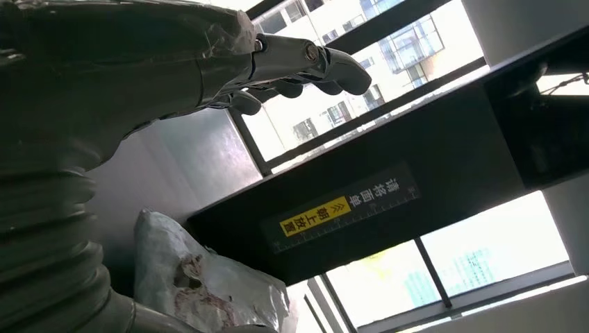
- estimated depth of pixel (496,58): 1.62m
